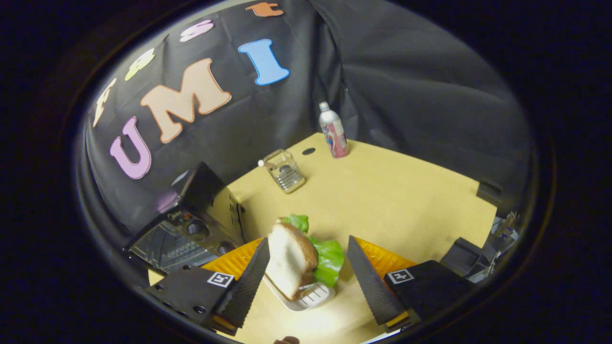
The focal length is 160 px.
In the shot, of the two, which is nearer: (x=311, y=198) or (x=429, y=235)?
(x=429, y=235)

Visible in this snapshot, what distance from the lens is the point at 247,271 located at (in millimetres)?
78

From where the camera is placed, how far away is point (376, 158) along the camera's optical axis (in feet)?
1.44

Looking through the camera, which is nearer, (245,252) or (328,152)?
(245,252)

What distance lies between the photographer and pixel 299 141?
2.553ft

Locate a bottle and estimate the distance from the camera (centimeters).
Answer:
(333, 131), 43.9 centimeters

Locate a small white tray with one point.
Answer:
(311, 297)

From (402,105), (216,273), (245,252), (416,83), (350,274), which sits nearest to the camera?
(216,273)

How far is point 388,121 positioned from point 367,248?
869 mm

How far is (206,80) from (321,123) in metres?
0.55

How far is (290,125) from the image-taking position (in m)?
0.72

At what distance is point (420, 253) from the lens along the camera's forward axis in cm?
18.3

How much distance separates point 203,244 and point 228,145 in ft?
1.79

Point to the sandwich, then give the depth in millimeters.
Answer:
(299, 255), 139 millimeters

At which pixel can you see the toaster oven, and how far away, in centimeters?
[191, 229], 17.4 centimeters

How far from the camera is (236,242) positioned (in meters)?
0.25

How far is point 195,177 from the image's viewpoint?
0.26 meters

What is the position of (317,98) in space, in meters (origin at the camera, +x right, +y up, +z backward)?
(0.041, 0.472, -0.706)

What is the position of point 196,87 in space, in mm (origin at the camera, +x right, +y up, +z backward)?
(-474, 439, -414)

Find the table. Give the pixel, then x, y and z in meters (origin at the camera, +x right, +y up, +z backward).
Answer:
[382,201], at (0.158, -0.057, -0.308)

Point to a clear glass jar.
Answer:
(285,171)

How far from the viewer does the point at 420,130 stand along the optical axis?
617 millimetres

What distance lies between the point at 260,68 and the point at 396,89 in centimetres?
65.5
